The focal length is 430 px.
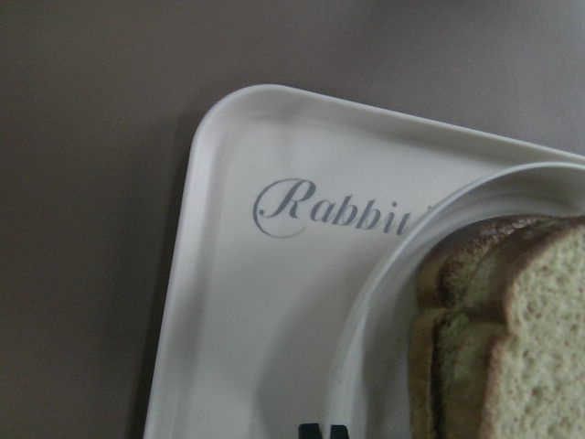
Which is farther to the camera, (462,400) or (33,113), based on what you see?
(33,113)

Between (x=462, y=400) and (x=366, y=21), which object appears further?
(x=366, y=21)

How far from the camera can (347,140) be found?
0.655 ft

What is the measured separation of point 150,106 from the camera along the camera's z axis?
0.602ft

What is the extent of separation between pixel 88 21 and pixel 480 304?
7.56 inches

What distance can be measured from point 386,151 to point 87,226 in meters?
0.137

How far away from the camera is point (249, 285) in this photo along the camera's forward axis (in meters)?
0.184

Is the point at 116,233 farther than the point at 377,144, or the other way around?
the point at 377,144

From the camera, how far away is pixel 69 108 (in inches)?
6.93

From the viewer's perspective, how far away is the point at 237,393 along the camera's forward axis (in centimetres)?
17.8

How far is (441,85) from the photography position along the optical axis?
21.9 cm

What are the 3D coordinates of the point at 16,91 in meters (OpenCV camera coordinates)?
(-0.112, -0.053, 0.172)

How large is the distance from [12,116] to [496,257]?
19.3 centimetres

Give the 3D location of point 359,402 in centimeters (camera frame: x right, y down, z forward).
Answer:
(2.7, 7.4, 17.3)

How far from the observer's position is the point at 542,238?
0.471 ft

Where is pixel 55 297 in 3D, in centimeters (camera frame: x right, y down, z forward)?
(-9.4, 3.0, 16.7)

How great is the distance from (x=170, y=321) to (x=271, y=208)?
0.207ft

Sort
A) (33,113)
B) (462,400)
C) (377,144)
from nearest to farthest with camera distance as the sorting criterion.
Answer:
(462,400)
(33,113)
(377,144)

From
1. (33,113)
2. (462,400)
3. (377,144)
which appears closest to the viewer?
(462,400)

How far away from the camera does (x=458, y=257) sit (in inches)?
6.16

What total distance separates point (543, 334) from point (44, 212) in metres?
0.187

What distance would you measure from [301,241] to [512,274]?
8.6cm

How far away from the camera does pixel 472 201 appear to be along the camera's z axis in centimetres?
18.8
